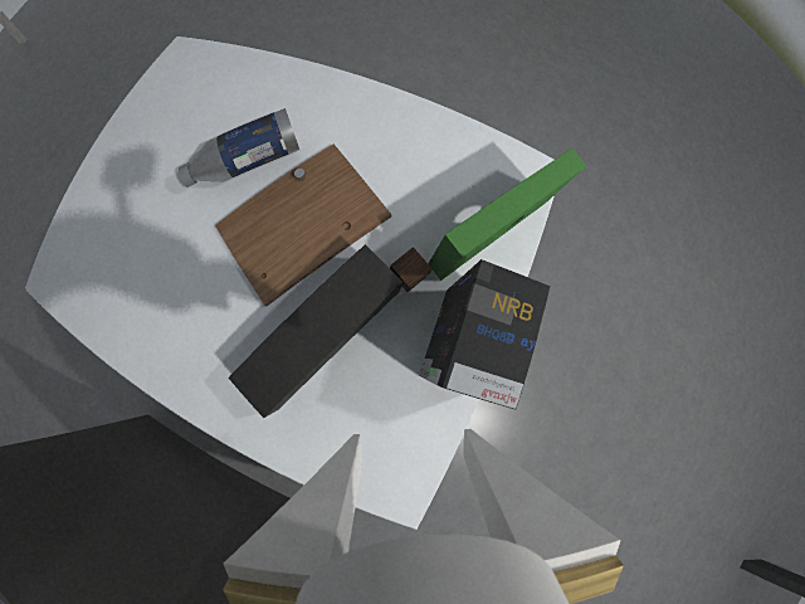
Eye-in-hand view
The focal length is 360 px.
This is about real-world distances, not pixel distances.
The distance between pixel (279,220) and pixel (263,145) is 9.4 cm.
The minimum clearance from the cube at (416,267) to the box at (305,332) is 0.6 cm.
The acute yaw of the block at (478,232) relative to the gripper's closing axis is 35 deg.
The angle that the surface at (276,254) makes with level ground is 0 deg.
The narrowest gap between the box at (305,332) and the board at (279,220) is 2.4 cm.
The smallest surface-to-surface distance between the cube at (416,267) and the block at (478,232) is 0.8 cm.
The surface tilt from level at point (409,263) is 0 deg.
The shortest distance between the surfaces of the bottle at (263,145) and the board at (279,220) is 1.7 cm.
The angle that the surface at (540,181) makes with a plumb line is 90 deg.
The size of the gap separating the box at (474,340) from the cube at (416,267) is 2.7 cm.
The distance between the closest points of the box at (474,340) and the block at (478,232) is 1.3 cm.
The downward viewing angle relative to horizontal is 81 deg.
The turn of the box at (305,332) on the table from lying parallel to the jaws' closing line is 42 deg.
